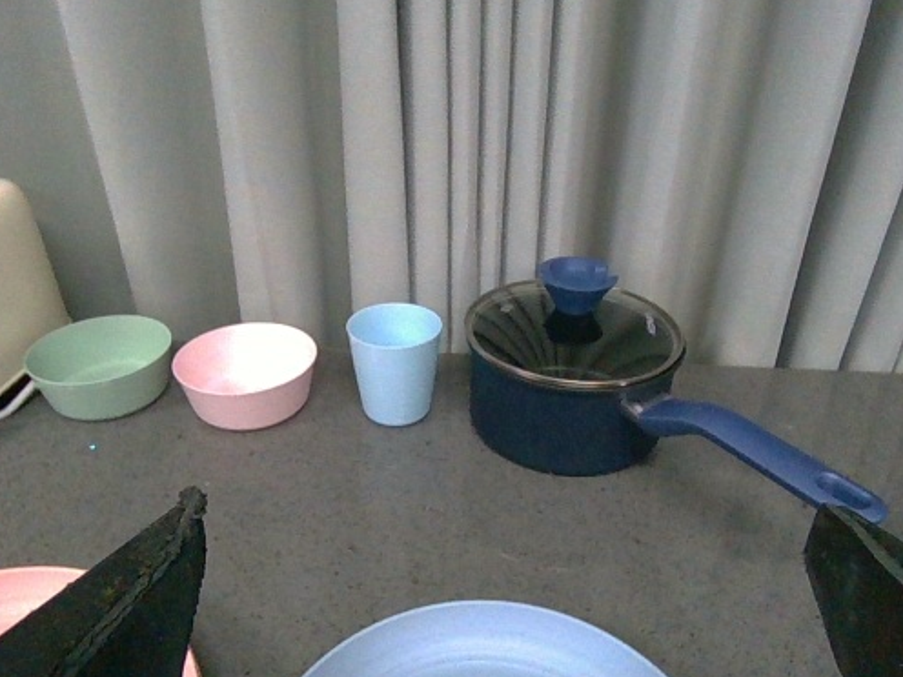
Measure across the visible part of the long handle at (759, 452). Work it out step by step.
Actual size: about 16.2 cm
Endpoints: (645, 402), (888, 509)
Size in pixels = sqrt((888 - 645)^2 + (509 - 402)^2) = 266 px
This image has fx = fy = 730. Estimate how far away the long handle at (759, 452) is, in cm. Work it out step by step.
Depth = focal length * actual size / size in pixels = 730 * 16.2 / 266 = 44.5 cm
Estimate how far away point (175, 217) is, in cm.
66.0
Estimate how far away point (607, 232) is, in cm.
65.4
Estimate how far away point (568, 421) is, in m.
0.51
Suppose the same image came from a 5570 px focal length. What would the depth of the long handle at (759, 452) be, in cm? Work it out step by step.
Depth = focal length * actual size / size in pixels = 5570 * 16.2 / 266 = 339.2 cm
